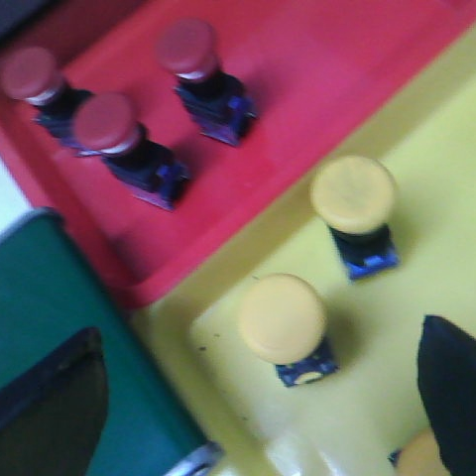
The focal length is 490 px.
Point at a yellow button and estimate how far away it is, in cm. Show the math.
Pixel: (281, 314)
Edge pixels: (281, 274), (281, 363)
Span in pixels = 363 − 274 = 89 px
Physical span ≈ 3.7 cm
Depth = focal length × physical span / span in pixels = 490 × 3.7 / 89 = 20.4 cm
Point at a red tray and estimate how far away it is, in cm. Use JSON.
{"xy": [320, 64], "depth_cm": 34.9}
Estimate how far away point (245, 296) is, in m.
0.211
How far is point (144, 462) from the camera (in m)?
0.203
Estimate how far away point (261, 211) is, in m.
0.278
